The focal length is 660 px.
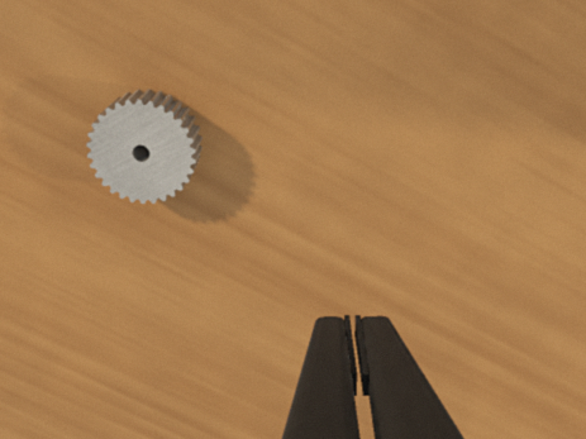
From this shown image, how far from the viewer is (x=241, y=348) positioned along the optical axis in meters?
0.24

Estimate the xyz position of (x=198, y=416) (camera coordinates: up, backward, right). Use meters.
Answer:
(-0.076, -0.259, -0.037)

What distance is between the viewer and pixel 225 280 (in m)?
0.23

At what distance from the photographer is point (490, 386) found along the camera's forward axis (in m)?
0.25

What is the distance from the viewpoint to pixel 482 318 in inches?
9.34

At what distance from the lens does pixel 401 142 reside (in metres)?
0.21

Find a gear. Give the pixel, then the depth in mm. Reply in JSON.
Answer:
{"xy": [153, 130], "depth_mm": 197}

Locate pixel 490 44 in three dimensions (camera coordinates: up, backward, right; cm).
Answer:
(5.2, -19.8, 5.9)

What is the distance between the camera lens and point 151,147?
0.653 feet

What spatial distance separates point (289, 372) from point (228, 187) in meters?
0.08

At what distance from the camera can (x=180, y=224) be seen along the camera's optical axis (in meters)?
0.23

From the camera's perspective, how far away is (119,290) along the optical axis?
236mm
